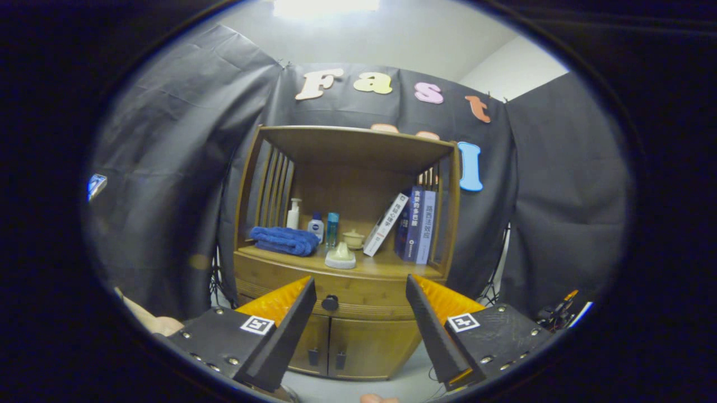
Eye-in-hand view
Operator: Depth estimate for the small lidded cup at [354, 237], please. Tell me briefly.
Robot: The depth is 0.631 m.
Operator: I need the actual distance from the folded blue towel at [282, 240] to the countertop at [386, 270], not the on-screen one. Tell me briefly.
Robot: Around 0.281 m.
Operator: Point [411, 98] or the folded blue towel at [282, 240]: which one is farther away from the camera? Tell me briefly.
Robot: Point [411, 98] sits farther back.
Operator: how far away is the dark round knob at [330, 303] from the camera in this shot
Tell me briefly.
Robot: 0.337 m.
Operator: Depth estimate for the pale green lidded dish at [340, 257], please. Tell me briefly.
Robot: Depth: 0.413 m.
Operator: how far away is the pale green lidded dish at [340, 257] from the small lidded cup at [354, 237]
Tell me briefly.
Robot: Somewhere around 0.220 m.
